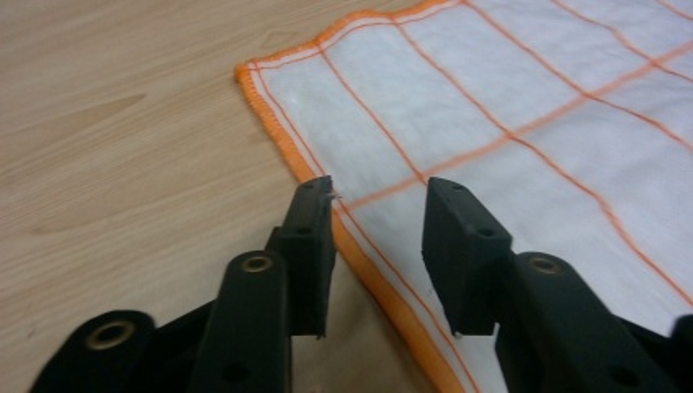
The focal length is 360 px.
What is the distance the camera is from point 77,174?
5.90 inches

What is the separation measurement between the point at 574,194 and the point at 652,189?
32 millimetres

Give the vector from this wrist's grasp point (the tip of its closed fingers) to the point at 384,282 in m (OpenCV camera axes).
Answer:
(0.003, 0.024, 0.012)

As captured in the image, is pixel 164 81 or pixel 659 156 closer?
pixel 659 156

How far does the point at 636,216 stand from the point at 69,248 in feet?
0.713

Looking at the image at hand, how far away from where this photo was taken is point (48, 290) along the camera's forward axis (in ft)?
0.413

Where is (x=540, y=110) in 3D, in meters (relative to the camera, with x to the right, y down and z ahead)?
(0.090, -0.039, 0.161)

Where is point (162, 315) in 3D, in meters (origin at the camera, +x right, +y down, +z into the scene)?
(-0.063, 0.041, 0.121)

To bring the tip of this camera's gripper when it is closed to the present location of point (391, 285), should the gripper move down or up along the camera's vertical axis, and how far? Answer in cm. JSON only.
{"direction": "down", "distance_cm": 2.5}

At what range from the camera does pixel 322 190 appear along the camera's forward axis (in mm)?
98

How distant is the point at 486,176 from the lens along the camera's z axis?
0.145 metres

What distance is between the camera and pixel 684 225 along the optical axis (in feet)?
0.436

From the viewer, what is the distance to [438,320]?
0.118 metres

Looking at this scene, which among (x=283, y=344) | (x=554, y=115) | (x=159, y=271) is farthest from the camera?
(x=554, y=115)

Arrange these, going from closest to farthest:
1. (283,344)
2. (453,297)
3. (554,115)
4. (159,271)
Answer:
1. (283,344)
2. (453,297)
3. (159,271)
4. (554,115)

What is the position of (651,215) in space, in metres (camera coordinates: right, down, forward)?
(0.118, 0.007, 0.135)

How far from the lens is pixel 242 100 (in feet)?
0.553

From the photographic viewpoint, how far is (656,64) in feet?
0.571

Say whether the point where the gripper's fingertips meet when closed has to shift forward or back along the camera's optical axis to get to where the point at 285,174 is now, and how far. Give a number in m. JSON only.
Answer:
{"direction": "forward", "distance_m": 0.035}

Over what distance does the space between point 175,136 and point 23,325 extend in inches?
3.43

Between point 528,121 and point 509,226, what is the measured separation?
55 mm

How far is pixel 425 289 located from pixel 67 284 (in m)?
0.128

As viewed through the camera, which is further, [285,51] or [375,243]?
[285,51]

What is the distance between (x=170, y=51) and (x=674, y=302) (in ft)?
0.798

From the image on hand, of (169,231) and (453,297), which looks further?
(169,231)

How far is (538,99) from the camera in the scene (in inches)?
6.48

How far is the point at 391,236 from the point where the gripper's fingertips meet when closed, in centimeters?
2.3
